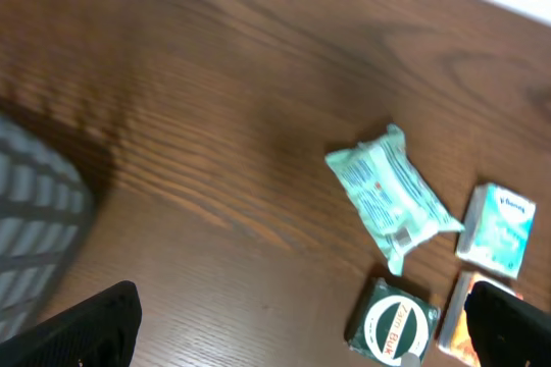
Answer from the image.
From the fingertips, how far forward (along the gripper axis) is the Kleenex pack seen at <498, 223>? 186 mm
Say whether the pale green wipes packet is left of the gripper. Write 1 for yes and 0 for no. 0
After a 48 mm push forward along its pointing axis, is the end effector still shy of the grey basket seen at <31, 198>? Write 1 for yes and 0 for no. 1
Camera view: the Kleenex pack seen at <498, 223> left or right of the gripper? Right
How far ahead of your fingertips is the pale green wipes packet, counting only the way the gripper faces? 179 mm
Exercise: find the lateral displacement from the fingertips to the grey basket. 158 mm left
